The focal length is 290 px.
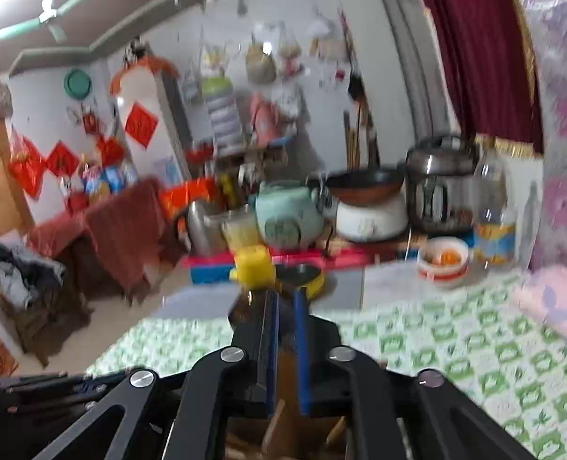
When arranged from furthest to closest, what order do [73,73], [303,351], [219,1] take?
[73,73], [219,1], [303,351]

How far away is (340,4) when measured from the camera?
1.727m

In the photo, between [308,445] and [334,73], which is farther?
[334,73]

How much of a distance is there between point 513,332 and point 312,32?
2.335 meters

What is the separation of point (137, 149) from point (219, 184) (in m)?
0.933

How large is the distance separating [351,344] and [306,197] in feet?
1.698

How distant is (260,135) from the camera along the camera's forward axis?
2025 mm

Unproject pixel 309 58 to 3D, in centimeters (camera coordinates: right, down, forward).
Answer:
(20.4, -137.7, 201.1)

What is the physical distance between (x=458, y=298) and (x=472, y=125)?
1.970 ft

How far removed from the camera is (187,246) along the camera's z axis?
1.100m

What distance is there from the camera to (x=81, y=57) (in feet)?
6.543

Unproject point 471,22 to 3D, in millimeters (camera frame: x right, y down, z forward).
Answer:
(520, -574, 506)

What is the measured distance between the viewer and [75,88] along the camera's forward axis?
7.005 feet

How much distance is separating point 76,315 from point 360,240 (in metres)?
2.236

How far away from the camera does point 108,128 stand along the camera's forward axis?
8.290 ft

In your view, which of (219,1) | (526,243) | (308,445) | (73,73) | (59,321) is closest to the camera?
(308,445)

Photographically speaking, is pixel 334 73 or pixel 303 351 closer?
pixel 303 351

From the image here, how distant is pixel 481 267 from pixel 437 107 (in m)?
1.713

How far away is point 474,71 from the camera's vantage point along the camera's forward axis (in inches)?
24.30

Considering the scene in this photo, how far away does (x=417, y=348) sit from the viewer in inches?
15.85

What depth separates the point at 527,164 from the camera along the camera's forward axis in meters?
0.500

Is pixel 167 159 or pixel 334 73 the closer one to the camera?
pixel 334 73

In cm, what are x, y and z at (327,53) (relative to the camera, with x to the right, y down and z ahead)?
(34.4, -139.0, 194.5)
